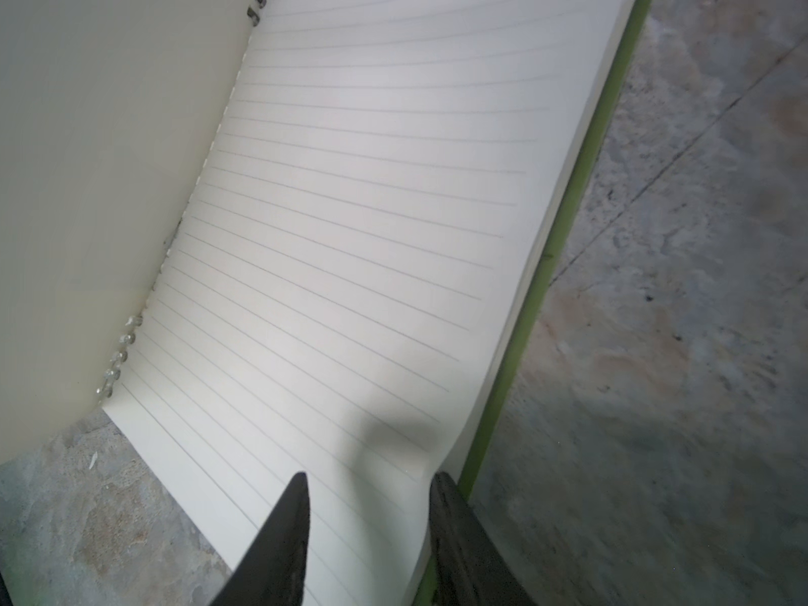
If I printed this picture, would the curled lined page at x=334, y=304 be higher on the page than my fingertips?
yes
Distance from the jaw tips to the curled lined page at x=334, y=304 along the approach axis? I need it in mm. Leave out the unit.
49
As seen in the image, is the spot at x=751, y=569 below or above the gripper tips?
below
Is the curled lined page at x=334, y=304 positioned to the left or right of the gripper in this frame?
left
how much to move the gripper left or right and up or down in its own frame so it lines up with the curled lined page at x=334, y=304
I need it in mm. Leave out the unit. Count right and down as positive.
[-12, -30]
